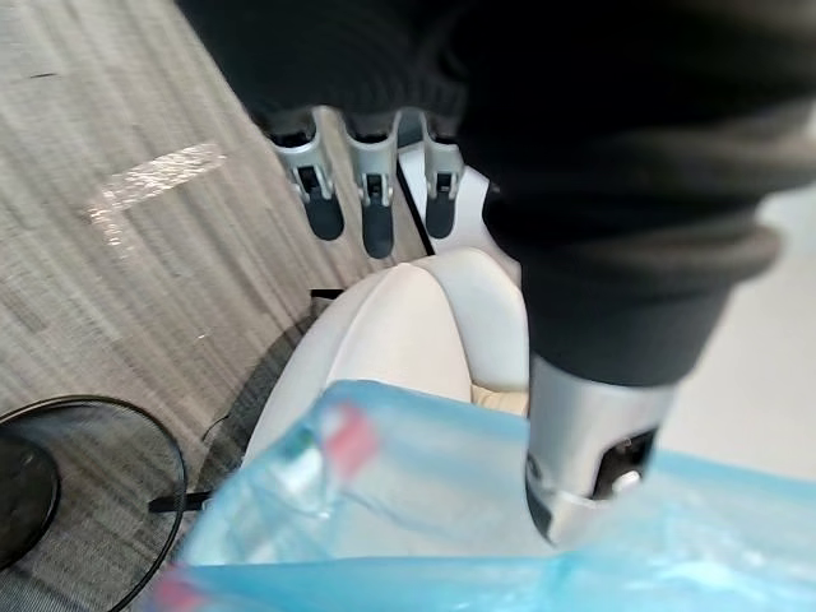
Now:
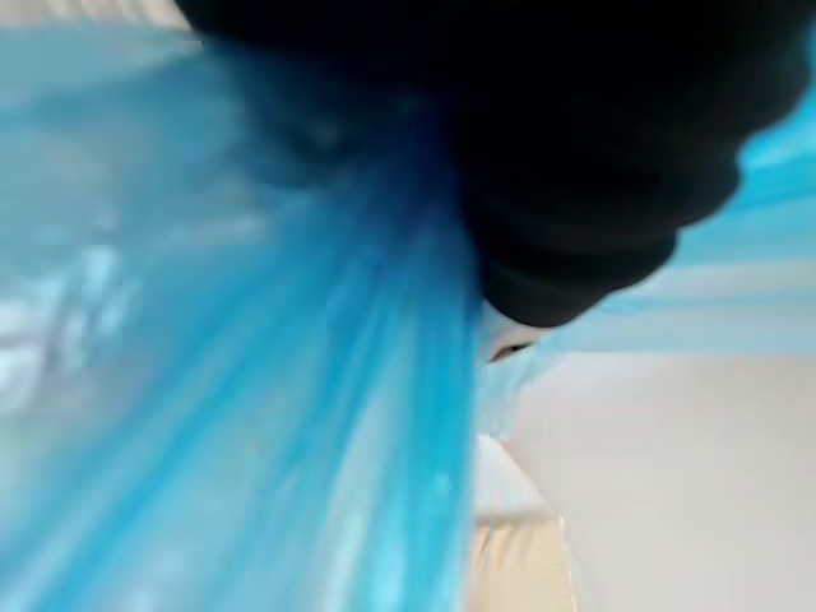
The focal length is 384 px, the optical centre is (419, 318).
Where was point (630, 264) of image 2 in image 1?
on the gripper
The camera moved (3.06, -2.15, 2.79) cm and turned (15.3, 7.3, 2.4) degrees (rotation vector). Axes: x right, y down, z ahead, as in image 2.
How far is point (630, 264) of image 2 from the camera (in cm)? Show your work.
Same point in image 1: it moves with the camera, so can't triangulate
Depth by eye: about 6.7 cm
